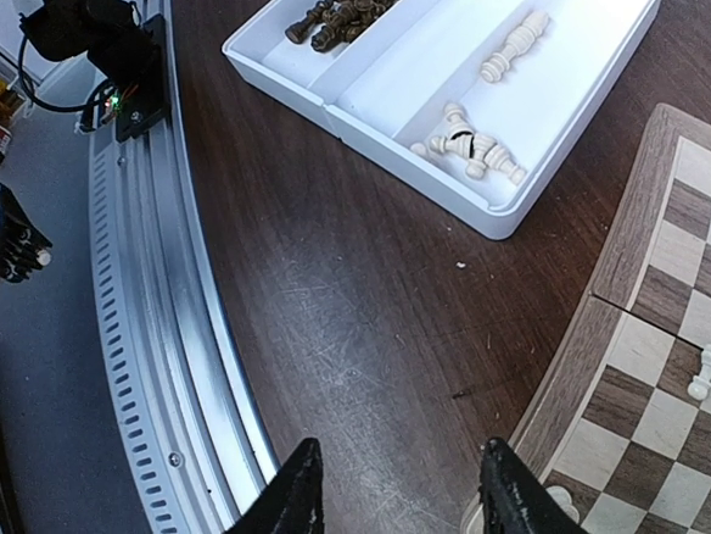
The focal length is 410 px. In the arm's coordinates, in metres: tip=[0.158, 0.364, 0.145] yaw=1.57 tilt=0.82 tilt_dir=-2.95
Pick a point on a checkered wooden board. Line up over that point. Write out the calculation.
Checkered wooden board: at (707, 289)
Going straight down, the gripper lands at: (451, 424)
Gap right in the image ≈ 0.151 m
Gap up in the image ≈ 0.056 m
Image right, in the arm's axes = (cos(yaw), sin(yaw)) = (cos(1.57), sin(1.57)) = (0.001, 1.000)
Image up, in the arm's axes = (-sin(yaw), cos(yaw)) = (-1.000, 0.001)
Move = gap right * image right + gap up * image up = 0.151 * (0.001, 1.000) + 0.056 * (-1.000, 0.001) = (-0.056, 0.151) m
New position = tip + move = (0.158, 0.364) + (-0.056, 0.151) = (0.102, 0.515) m
Length of the move = sqrt((-0.056)^2 + 0.151^2) = 0.161 m
Lined up before moving (within 0.02 m)? 0.161 >= 0.02, so no
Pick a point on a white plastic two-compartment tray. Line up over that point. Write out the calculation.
White plastic two-compartment tray: at (378, 92)
Going straight down, the gripper lands at: (451, 424)
Gap right in the image ≈ -0.039 m
Gap up in the image ≈ 0.228 m
Image right, in the arm's axes = (cos(yaw), sin(yaw)) = (cos(1.57), sin(1.57)) = (0.001, 1.000)
Image up, in the arm's axes = (-sin(yaw), cos(yaw)) = (-1.000, 0.001)
Move = gap right * image right + gap up * image up = -0.039 * (0.001, 1.000) + 0.228 * (-1.000, 0.001) = (-0.228, -0.039) m
New position = tip + move = (0.158, 0.364) + (-0.228, -0.039) = (-0.070, 0.325) m
Length of the move = sqrt((-0.228)^2 + (-0.039)^2) = 0.231 m
Lined up before moving (within 0.02 m)? 0.231 >= 0.02, so no
